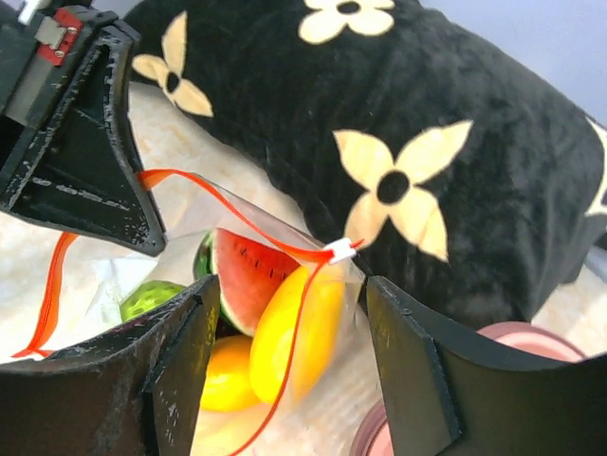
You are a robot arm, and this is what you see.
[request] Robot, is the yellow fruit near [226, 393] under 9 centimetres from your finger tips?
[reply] No.
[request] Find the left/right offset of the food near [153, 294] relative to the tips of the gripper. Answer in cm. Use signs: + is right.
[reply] -10.0
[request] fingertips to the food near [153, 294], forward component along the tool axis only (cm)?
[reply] 5.1
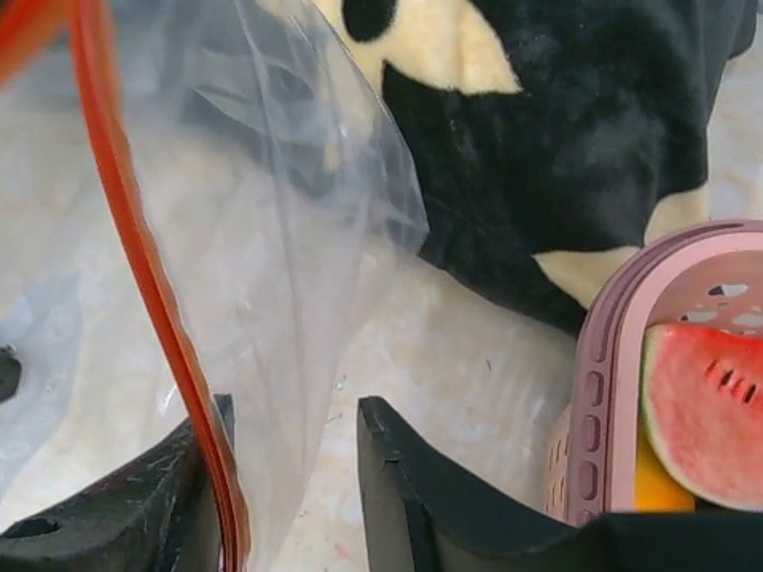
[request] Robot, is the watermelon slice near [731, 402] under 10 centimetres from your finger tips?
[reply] No.
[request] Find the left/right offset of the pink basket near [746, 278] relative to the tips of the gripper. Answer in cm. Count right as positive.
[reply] +16.3
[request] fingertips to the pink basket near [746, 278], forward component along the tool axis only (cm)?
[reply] 7.9
